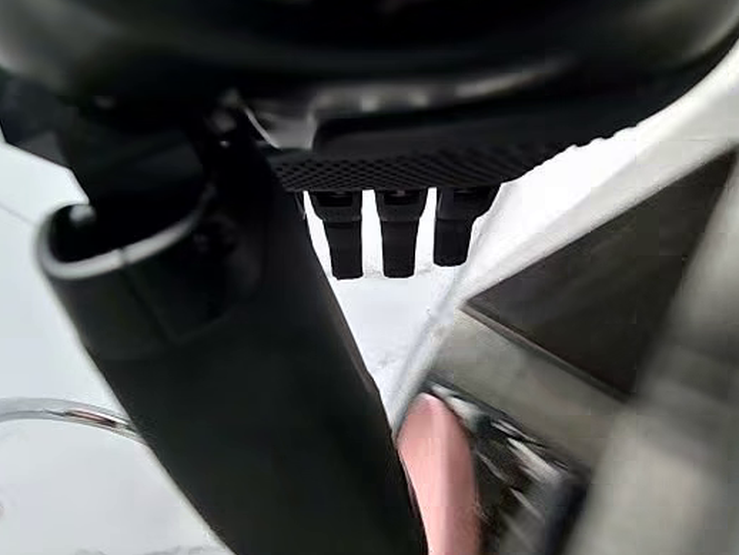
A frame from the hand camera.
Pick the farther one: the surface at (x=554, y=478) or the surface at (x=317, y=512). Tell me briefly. It's the surface at (x=554, y=478).
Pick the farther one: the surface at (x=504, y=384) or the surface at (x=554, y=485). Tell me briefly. It's the surface at (x=504, y=384).
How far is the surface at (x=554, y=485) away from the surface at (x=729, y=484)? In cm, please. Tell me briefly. Around 5.9 cm.
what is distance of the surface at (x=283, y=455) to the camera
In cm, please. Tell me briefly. I'd estimate 5.8 cm.
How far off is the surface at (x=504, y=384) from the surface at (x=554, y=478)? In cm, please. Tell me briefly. Somewhere around 24.2 cm.
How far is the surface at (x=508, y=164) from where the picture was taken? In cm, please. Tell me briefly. The surface at (x=508, y=164) sits about 7.7 cm away.
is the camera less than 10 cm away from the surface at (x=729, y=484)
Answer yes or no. yes
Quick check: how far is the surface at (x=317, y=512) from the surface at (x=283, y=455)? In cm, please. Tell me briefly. 1.4 cm or so.
